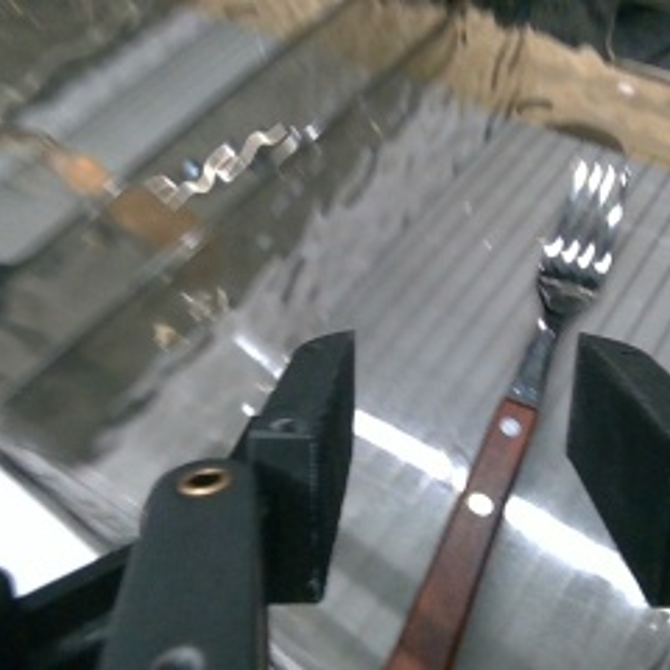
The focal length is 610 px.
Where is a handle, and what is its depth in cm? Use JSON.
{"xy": [431, 635], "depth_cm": 16.8}
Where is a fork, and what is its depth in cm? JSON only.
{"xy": [576, 261], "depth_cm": 22.6}
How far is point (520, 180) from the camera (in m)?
0.266
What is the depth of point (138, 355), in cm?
20.9
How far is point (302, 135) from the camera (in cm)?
23.0
